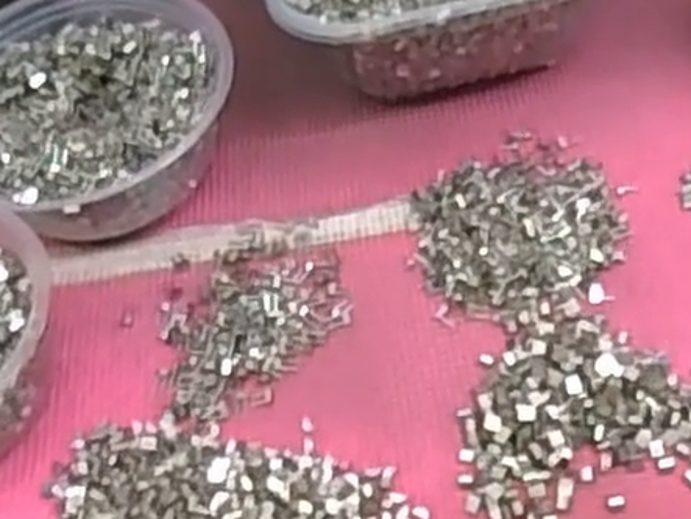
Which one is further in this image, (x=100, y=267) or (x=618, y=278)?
(x=100, y=267)

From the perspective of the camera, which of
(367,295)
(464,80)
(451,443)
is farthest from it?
(464,80)

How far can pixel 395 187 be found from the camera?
1.614ft

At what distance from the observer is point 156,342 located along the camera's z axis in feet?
1.50

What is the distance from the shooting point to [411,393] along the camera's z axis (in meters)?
0.43

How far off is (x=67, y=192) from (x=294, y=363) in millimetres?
115

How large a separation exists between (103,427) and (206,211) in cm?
11.1

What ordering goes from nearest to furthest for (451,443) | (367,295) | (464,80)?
1. (451,443)
2. (367,295)
3. (464,80)

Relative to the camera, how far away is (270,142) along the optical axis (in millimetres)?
514

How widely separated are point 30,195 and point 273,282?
10.6 centimetres

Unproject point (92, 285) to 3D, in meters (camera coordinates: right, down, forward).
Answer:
(-0.110, 0.011, 0.480)

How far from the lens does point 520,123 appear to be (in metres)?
0.50

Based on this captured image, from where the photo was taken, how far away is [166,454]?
425mm

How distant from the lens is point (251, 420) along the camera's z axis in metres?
0.43

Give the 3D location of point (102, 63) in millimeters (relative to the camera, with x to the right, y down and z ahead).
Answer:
(-117, -95, 518)

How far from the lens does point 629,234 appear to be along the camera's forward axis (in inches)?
17.74

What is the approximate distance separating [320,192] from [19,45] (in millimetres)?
159

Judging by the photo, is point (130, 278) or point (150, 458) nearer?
point (150, 458)

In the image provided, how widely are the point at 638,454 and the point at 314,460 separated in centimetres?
12.4

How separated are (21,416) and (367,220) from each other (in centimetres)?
16.4

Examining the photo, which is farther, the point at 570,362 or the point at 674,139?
the point at 674,139

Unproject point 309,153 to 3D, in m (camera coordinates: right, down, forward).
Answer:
(-0.017, -0.051, 0.509)

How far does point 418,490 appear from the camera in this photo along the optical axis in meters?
0.40
